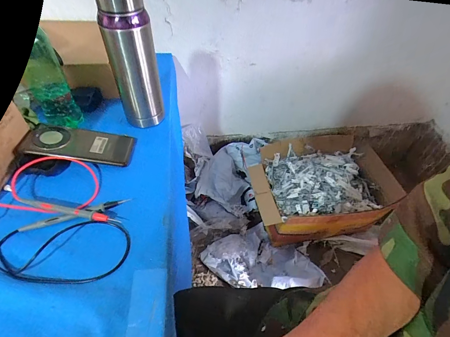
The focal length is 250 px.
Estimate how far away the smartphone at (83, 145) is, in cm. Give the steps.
Edges: (23, 137), (133, 151)
True size across the view ≈ 19.4 cm
Size in pixels = √((133 - 23)² + (151 - 137)²) = 111 px
Depth = focal length × true size / size in pixels = 250 × 19.4 / 111 = 43.7 cm
